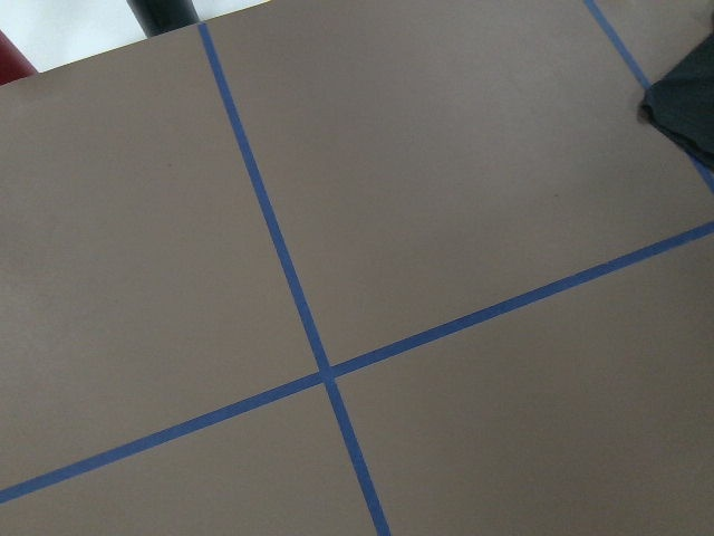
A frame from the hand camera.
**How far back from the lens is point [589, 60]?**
53.0 cm

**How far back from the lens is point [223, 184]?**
49.3 cm

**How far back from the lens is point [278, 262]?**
47.0 cm

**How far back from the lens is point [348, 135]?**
50.7 cm

